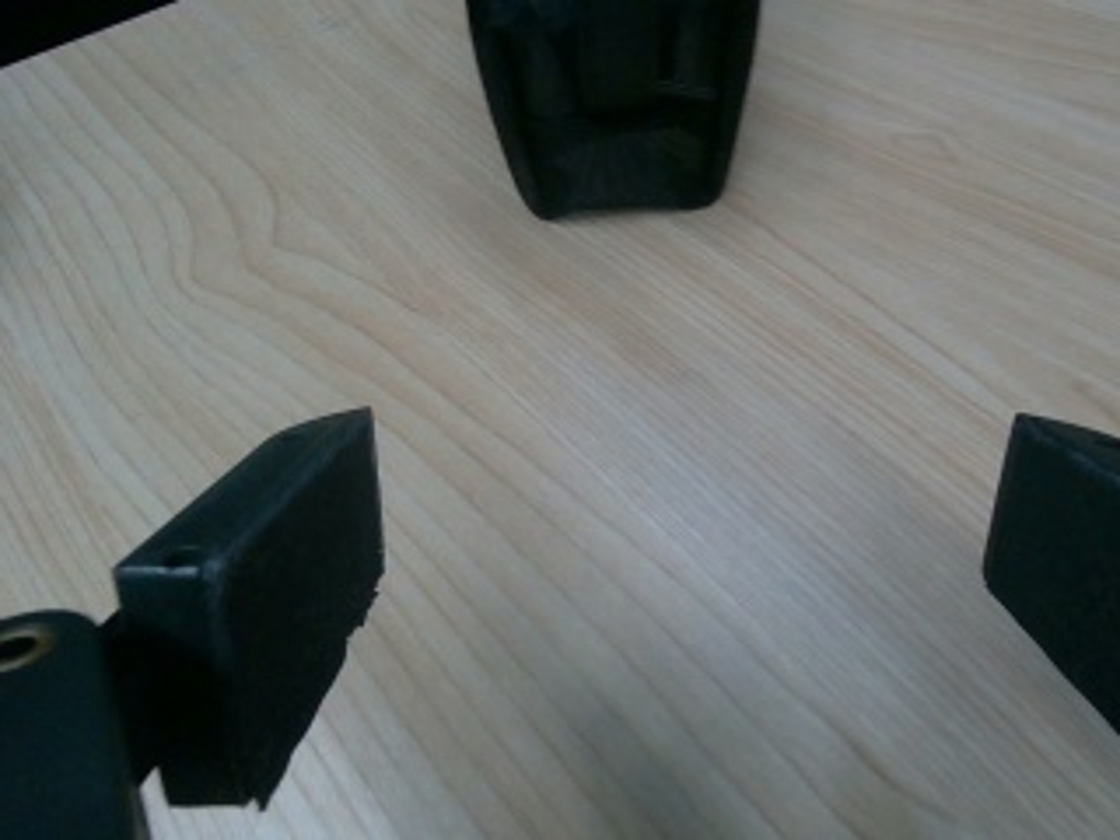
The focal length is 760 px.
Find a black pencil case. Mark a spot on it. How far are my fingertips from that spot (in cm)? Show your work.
Where the fingertips would meet: at (667, 477), depth ~ 11.2 cm
Black pencil case: at (617, 106), depth ~ 19.3 cm
Ahead = object depth - fingertip depth = 19.3 - 11.2 = 8.1 cm
Right of the fingertips ~ -0.6 cm
Down from the fingertips ~ -8.8 cm
Straight-line distance = sqrt(ahead**2 + right**2 + down**2) = sqrt(8.1**2 + (-0.6)**2 + (-8.8)**2) = 12.0 cm
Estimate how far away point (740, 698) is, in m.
0.134
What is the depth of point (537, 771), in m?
0.129
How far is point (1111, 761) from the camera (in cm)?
12.3
